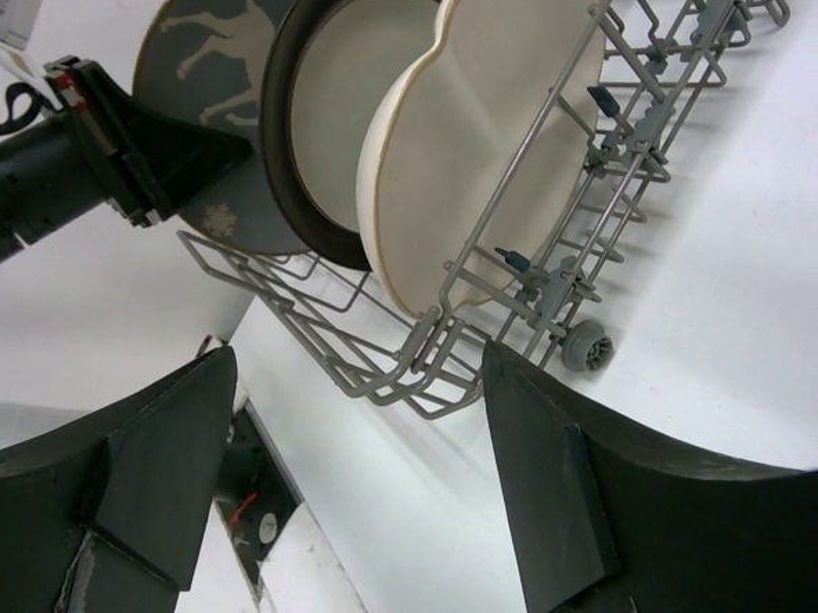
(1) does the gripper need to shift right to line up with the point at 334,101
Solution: no
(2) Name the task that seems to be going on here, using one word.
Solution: Dishloading
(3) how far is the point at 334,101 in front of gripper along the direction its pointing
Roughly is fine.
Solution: 24 cm
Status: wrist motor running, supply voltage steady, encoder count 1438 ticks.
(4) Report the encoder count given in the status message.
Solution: The encoder count is 1438 ticks.
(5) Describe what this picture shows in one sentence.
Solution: A view past dark gripper fingers shows a grey wire dish rack holding several plates or dishes on a white surface, with another black robotic gripper reaching in from the left.
